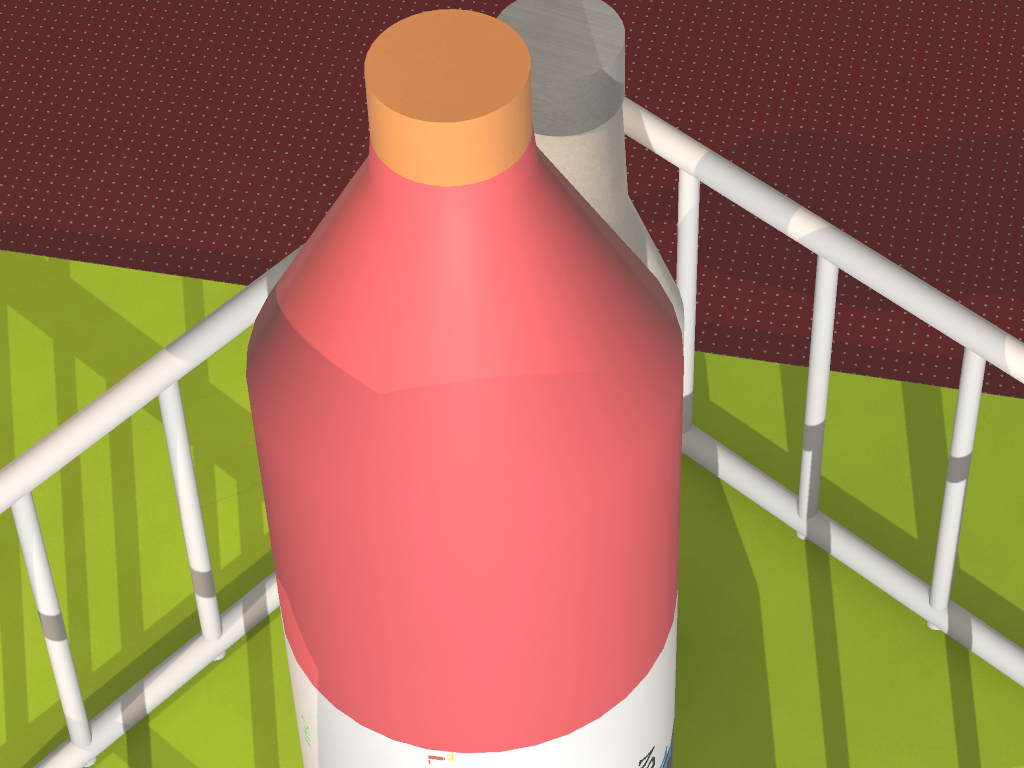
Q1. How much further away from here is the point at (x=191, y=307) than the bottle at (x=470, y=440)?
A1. 362 mm.

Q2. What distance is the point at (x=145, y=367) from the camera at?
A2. 710 mm.

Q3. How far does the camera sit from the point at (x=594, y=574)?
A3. 564 mm.

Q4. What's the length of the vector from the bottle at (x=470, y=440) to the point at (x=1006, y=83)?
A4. 1464 mm.

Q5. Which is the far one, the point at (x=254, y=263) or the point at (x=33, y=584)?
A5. The point at (x=254, y=263).

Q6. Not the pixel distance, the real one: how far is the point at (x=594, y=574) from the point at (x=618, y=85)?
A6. 127 mm.

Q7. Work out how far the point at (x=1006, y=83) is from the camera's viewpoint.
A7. 1939 mm.

